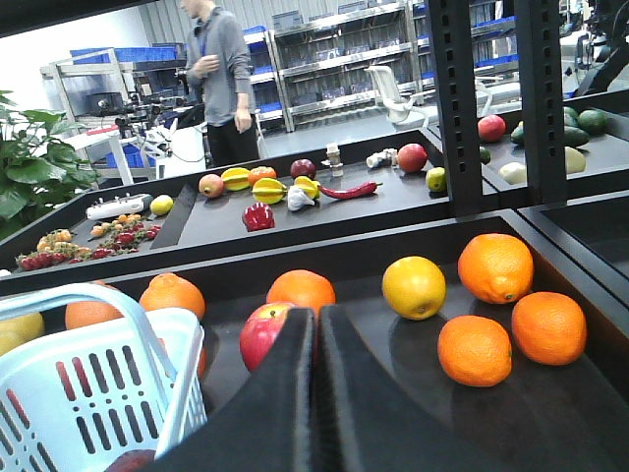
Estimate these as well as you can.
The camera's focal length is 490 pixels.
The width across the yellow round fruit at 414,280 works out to 8.4 cm.
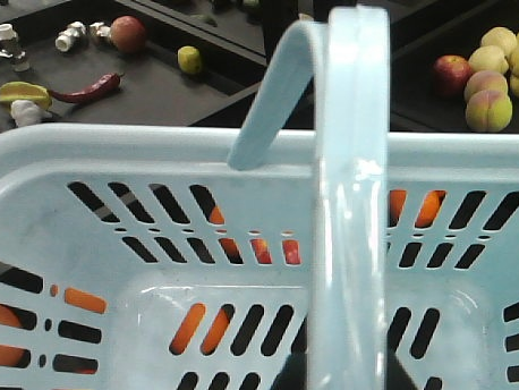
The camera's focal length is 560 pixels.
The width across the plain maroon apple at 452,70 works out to 7.6 cm.
